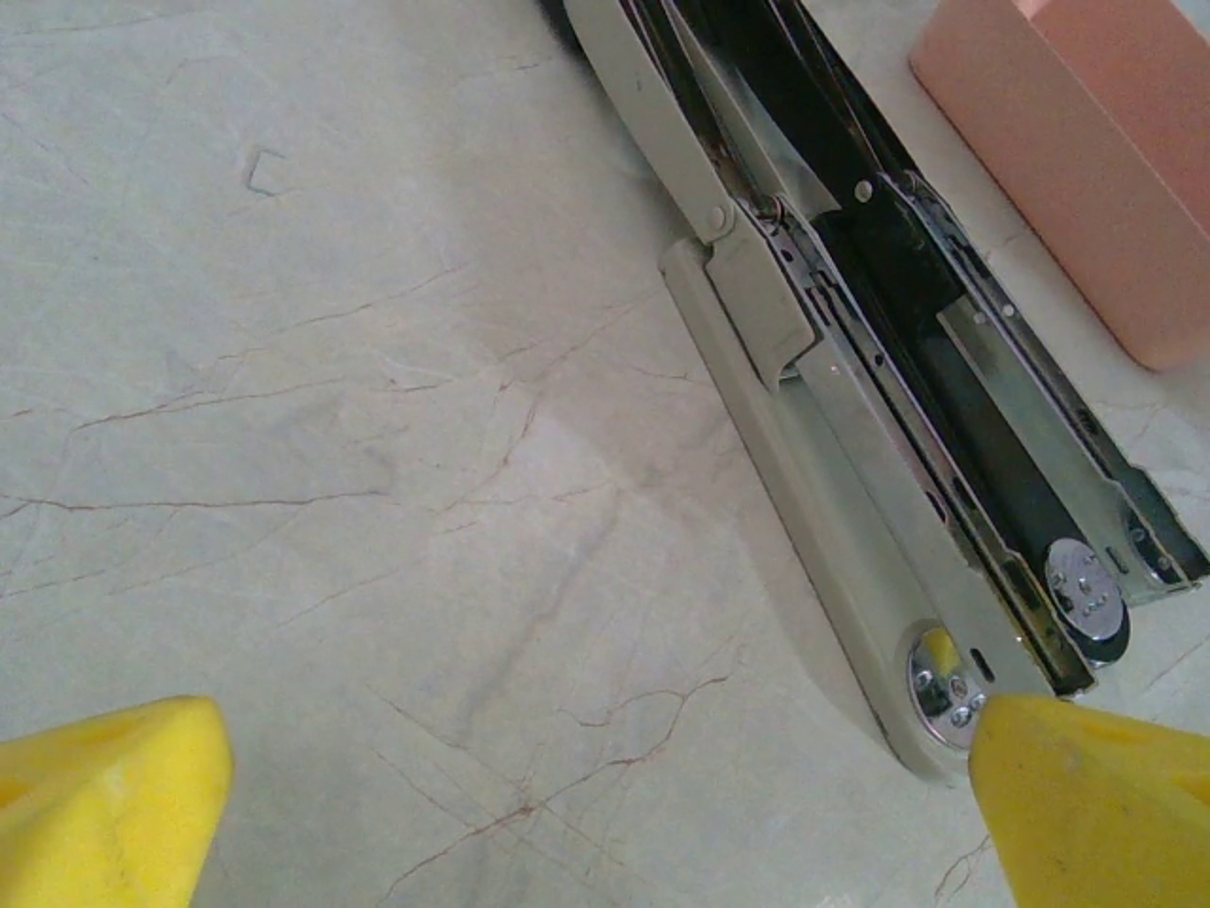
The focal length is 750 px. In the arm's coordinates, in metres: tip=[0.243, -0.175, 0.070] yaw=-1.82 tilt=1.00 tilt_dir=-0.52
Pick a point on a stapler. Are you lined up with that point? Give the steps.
Stapler: at (976, 530)
Going straight down, the gripper lands at: (488, 776)
Error right in the image ≈ 0.103 m
Error up in the image ≈ 0.051 m
Image right, in the arm's axes = (cos(yaw), sin(yaw)) = (cos(-1.82), sin(-1.82)) = (-0.247, -0.969)
Image up, in the arm's axes = (-sin(yaw), cos(yaw)) = (0.969, -0.247)
Move = error right · image right + error up · image up = 0.103 · (-0.247, -0.969) + 0.051 · (0.969, -0.247) = (0.024, -0.112) m
Goal = tip + move = (0.243, -0.175) + (0.024, -0.112) = (0.267, -0.287) m
Length of the move = √(0.024² + (-0.112)²) = 0.115 m
Lined up (within 0.02 m)? 0.115 ≥ 0.02, so no
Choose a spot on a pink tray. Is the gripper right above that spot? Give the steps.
Pink tray: at (1078, 99)
Going straight down, the gripper lands at: (488, 776)
Error right in the image ≈ 0.183 m
Error up in the image ≈ 0.215 m
Image right, in the arm's axes = (cos(yaw), sin(yaw)) = (cos(-1.82), sin(-1.82)) = (-0.247, -0.969)
Image up, in the arm's axes = (-sin(yaw), cos(yaw)) = (0.969, -0.247)
Move = error right · image right + error up · image up = 0.183 · (-0.247, -0.969) + 0.215 · (0.969, -0.247) = (0.163, -0.230) m
Goal = tip + move = (0.243, -0.175) + (0.163, -0.230) = (0.406, -0.405) m
Length of the move = √(0.163² + (-0.230)²) = 0.282 m
Lined up (within 0.02 m)? 0.282 ≥ 0.02, so no
